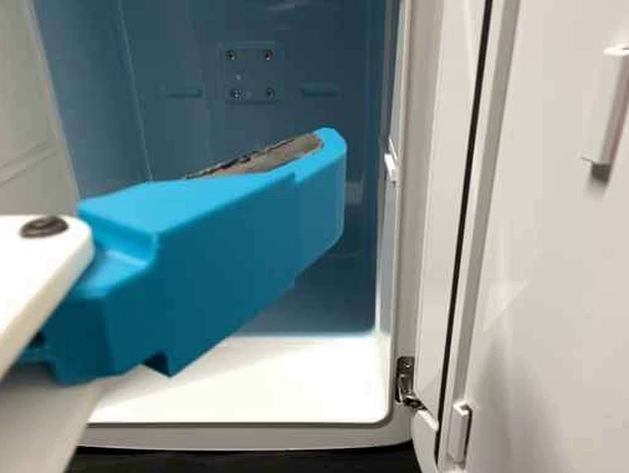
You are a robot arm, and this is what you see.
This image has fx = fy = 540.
**closest to cam between pixel <152, 432> and pixel <509, 271>?**
pixel <509, 271>

**closest to cam between pixel <526, 0> and pixel <138, 57>?**
pixel <526, 0>

**closest to cam between pixel <545, 61> and pixel <279, 65>?**
pixel <545, 61>

**Camera-to-pixel <530, 0> range (cm)? A rough figure will do. Number only.**
19

